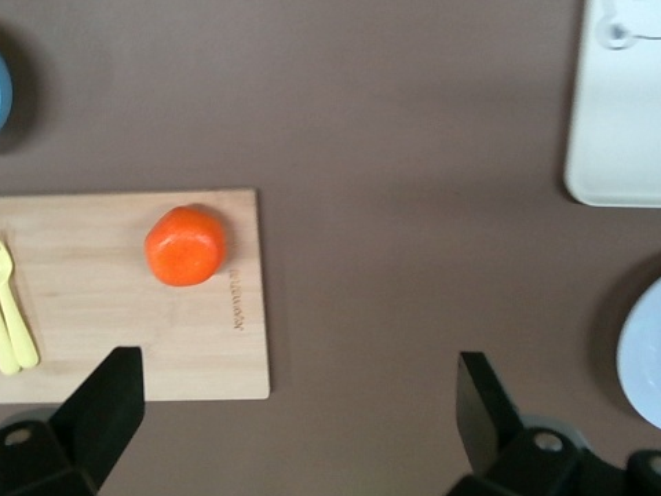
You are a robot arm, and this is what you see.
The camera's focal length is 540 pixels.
| gripper opening for the orange near 185,248 (m) | 0.072 |
| the orange near 185,248 to the wooden cutting board near 87,290 dist (m) | 0.153 |
